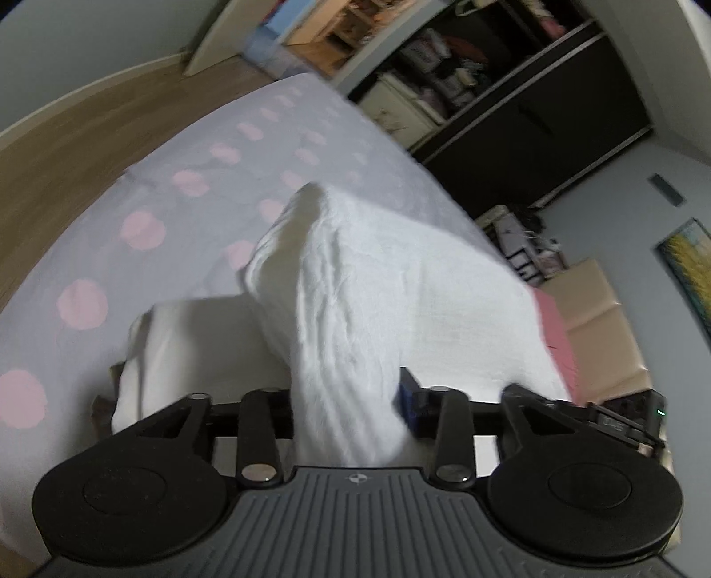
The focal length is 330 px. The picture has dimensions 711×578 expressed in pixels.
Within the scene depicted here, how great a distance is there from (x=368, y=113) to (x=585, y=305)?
2.12 metres

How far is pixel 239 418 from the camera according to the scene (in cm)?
8.2

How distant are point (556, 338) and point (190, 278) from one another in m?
1.60

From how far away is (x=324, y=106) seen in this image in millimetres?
1162

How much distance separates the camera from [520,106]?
1.98m

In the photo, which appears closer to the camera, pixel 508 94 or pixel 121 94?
pixel 121 94

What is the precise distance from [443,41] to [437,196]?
155.8 cm

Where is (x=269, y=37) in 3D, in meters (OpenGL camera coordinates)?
(-0.944, 2.742, -2.621)

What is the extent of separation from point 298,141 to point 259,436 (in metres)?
0.96

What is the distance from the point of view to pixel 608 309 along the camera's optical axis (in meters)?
1.55

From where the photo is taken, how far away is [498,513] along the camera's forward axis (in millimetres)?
47

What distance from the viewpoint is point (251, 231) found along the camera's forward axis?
598mm

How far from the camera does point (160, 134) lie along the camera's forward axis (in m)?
1.15

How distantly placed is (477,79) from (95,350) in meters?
2.82

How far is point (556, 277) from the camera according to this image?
6.561 ft

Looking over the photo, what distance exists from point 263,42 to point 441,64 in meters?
1.78

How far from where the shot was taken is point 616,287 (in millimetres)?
1650

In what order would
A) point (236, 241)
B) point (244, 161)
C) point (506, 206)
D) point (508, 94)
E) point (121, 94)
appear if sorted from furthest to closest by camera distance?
point (506, 206)
point (508, 94)
point (121, 94)
point (244, 161)
point (236, 241)

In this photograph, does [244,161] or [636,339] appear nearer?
[244,161]

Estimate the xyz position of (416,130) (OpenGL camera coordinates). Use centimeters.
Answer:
(45.4, 131.9, -236.2)

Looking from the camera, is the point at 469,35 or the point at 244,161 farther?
the point at 469,35

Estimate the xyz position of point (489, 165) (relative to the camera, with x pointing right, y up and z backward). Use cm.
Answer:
(104.9, 105.7, -237.4)

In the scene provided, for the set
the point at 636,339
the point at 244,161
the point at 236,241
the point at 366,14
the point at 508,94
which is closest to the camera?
the point at 236,241
